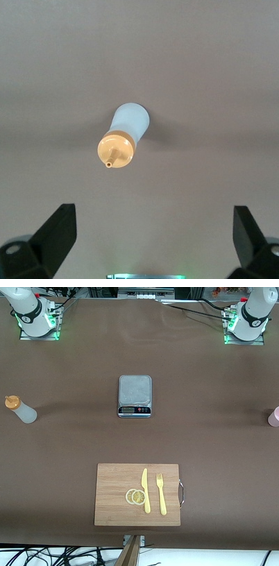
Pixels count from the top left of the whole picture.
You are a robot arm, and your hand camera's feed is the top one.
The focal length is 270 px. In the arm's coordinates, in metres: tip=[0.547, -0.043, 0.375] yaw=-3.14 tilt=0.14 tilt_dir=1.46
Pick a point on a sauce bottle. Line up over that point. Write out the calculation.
Sauce bottle: at (124, 137)
Spot straight below the gripper: (169, 95)
Gap right in the image ≈ -0.063 m
Gap up in the image ≈ -0.032 m
Image right, in the arm's axes = (cos(yaw), sin(yaw)) = (cos(-3.14), sin(-3.14)) = (-1.000, -0.002)
Image up, in the arm's axes = (-sin(yaw), cos(yaw)) = (0.002, -1.000)
Move = gap right * image right + gap up * image up = -0.063 * (-1.000, -0.002) + (-0.032) * (0.002, -1.000) = (0.063, 0.032) m
Goal = tip + move = (0.547, -0.043) + (0.063, 0.032) = (0.610, -0.011) m
Length of the move = sqrt(0.063^2 + 0.032^2) = 0.071 m
Lined up already (within 0.02 m)? 0.071 >= 0.02, so no
